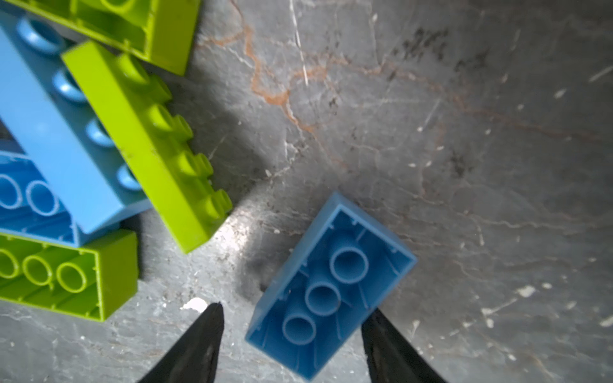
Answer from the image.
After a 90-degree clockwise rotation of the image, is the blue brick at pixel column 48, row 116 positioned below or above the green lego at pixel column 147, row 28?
Above

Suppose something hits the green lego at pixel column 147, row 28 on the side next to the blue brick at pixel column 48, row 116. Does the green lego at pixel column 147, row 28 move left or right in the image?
Right

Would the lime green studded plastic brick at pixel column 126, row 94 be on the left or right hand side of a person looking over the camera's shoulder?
Left

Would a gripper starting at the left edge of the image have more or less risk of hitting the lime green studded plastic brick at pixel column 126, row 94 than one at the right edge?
More

